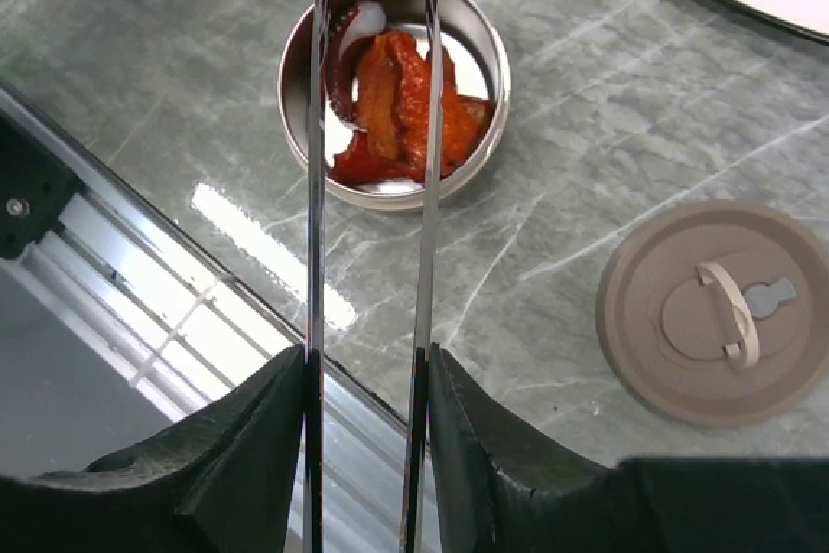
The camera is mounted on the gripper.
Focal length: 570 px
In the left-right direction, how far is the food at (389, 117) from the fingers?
Right by 0.6 centimetres
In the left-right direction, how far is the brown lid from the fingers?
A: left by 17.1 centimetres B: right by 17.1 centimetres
B
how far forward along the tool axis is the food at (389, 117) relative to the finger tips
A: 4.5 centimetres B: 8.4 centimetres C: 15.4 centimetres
C
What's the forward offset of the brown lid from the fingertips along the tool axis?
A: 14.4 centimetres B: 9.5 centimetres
B
